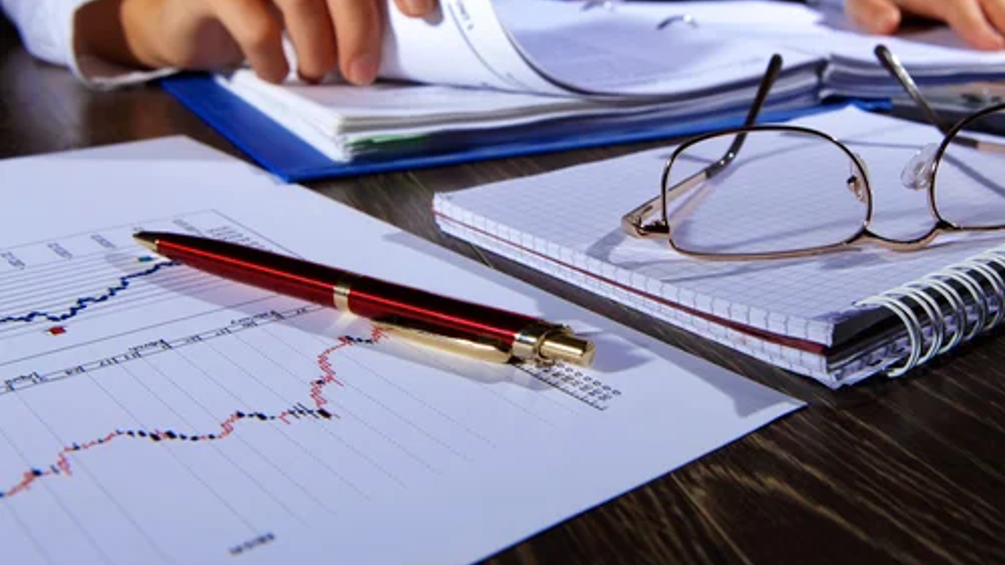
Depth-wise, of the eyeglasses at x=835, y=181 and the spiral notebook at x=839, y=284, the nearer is the spiral notebook.
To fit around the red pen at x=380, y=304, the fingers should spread 0.4 inches.
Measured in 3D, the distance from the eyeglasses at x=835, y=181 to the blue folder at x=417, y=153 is 6.3 inches.
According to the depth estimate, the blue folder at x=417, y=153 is 21.4 inches from the camera.
